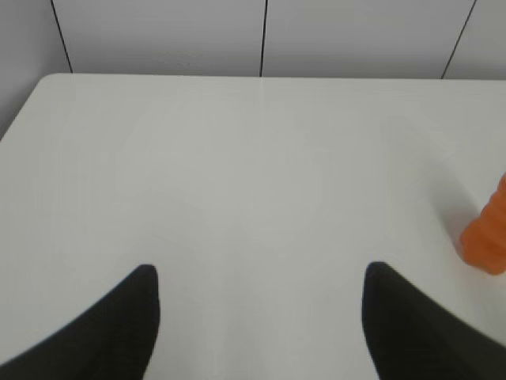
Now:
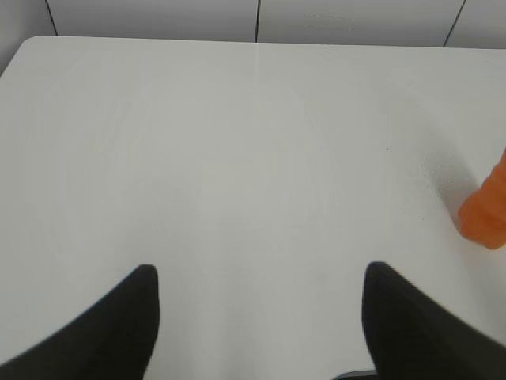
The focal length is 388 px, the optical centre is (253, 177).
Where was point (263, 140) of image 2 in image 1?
[268, 170]
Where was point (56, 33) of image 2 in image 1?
[71, 70]
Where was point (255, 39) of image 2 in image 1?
[260, 74]
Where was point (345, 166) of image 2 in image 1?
[348, 194]
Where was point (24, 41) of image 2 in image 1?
[41, 79]
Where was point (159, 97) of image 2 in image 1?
[169, 130]
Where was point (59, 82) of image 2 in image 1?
[75, 117]
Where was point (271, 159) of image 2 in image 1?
[276, 188]
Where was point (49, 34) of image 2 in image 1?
[64, 71]
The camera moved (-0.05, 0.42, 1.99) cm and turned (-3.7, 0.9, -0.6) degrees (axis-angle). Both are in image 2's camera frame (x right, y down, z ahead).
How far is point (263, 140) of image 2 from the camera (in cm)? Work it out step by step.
In image 1: (268, 170)
Lens distortion: small
Corrected for the turn = (268, 170) rotated by (3.7, -0.9, 0.6) degrees = (262, 145)
Shift in y = 145 − 140 = 5 px, too small to triangulate
Depth by eye ≈ 52.8 cm
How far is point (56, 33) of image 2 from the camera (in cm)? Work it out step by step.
In image 1: (71, 70)
Lens distortion: small
Corrected for the turn = (71, 70) rotated by (3.7, -0.9, 0.6) degrees = (61, 40)
Shift in y = 40 − 33 = 7 px, too small to triangulate
Depth by eye ≈ 75.7 cm
